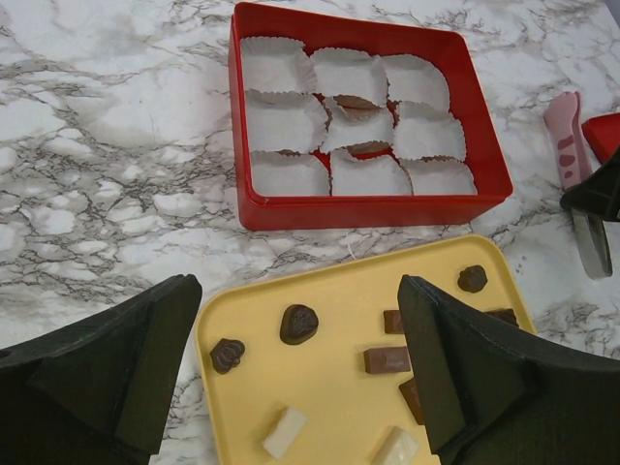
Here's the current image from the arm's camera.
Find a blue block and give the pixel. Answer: blue block not visible
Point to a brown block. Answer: x=387, y=359
